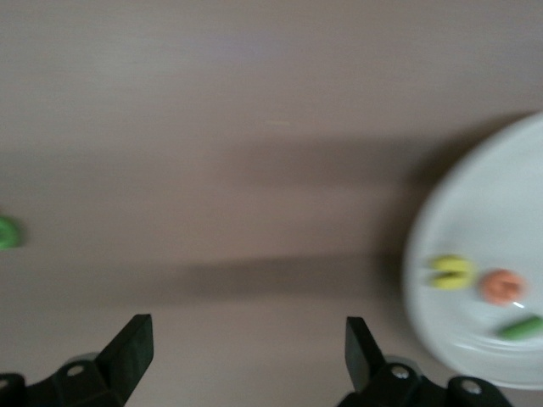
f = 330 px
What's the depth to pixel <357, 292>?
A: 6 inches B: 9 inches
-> B
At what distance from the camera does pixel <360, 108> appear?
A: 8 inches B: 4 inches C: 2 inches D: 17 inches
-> A
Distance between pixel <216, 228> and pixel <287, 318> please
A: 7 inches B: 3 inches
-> B
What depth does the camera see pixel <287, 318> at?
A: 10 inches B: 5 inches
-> A
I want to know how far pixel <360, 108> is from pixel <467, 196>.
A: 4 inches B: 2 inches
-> A
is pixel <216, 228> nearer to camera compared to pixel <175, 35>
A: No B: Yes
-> A
